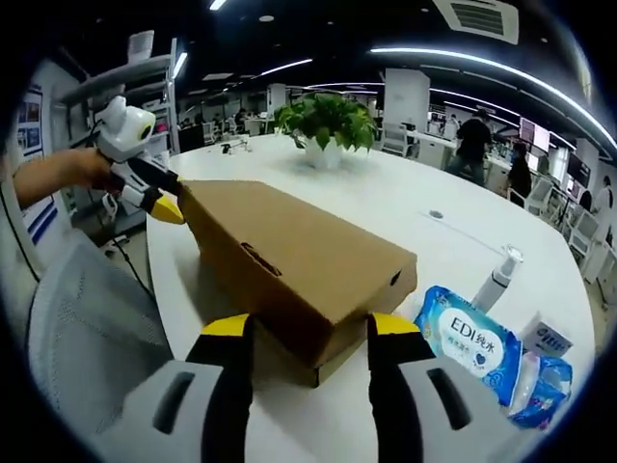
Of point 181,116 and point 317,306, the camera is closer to point 317,306.
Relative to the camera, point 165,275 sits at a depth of 28 cm.
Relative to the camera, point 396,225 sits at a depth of 41 cm.
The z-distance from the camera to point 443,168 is 245 cm.
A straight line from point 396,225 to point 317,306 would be 38 cm long.
